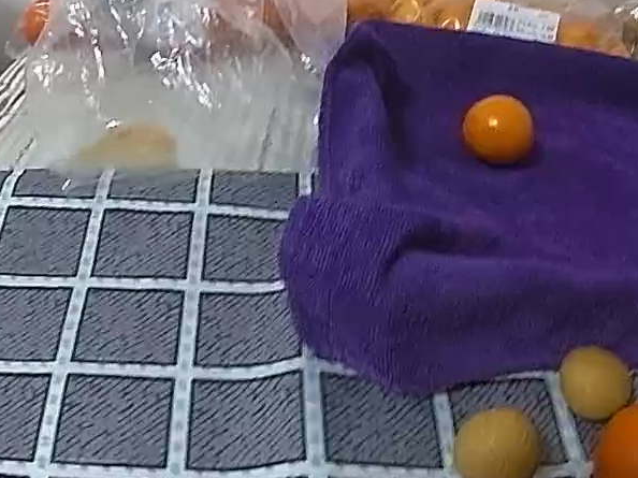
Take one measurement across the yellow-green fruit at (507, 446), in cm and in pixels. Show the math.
Physical size ≈ 2.4 cm
Opposite edges: (459, 471), (536, 432)
Apparent size = √((536 − 459)² + (471 − 432)²) = 86 px
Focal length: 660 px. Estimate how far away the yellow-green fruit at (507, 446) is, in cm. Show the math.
Distance = focal length × physical size ÷ apparent size = 660 × 2.4 ÷ 86 = 18.4 cm
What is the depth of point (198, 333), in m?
0.22
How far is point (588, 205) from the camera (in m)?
0.28
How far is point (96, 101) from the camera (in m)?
0.29
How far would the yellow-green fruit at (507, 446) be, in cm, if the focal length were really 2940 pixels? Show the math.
Distance = focal length × physical size ÷ apparent size = 2940 × 2.4 ÷ 86 = 82.0 cm
